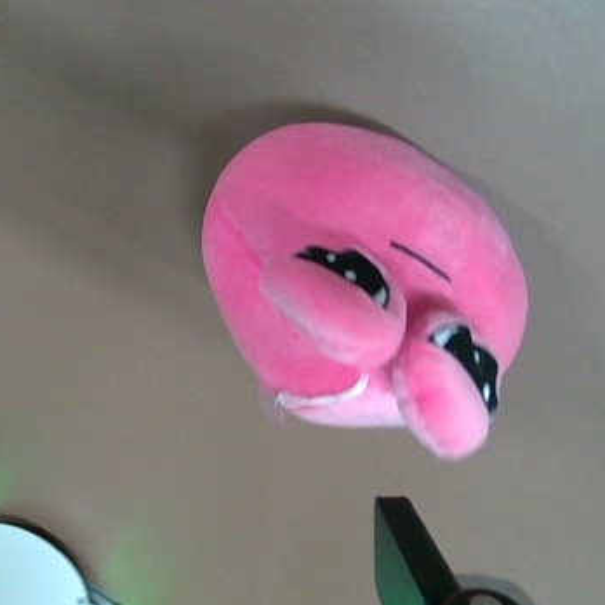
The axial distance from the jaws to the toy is 10.8 cm.
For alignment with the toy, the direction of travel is right.
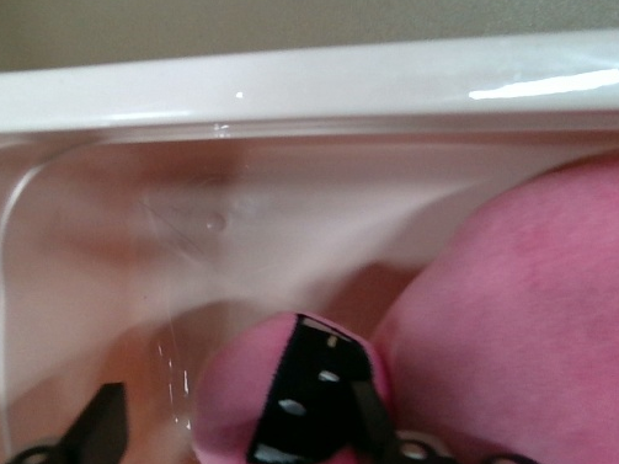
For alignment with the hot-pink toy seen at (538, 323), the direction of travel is right.
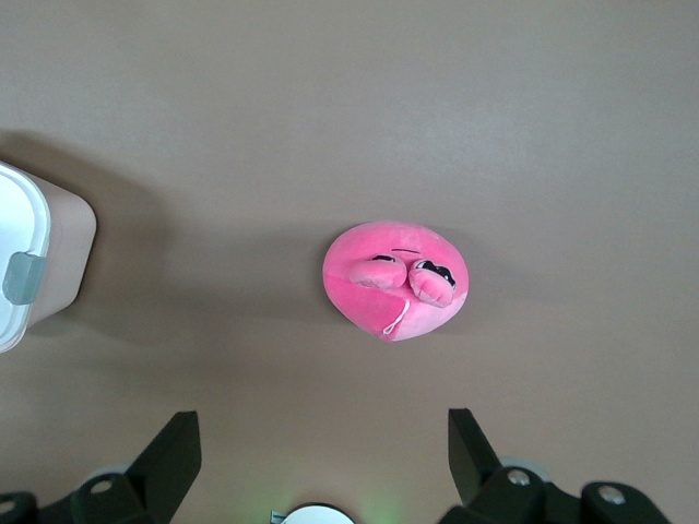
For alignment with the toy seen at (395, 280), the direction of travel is right.
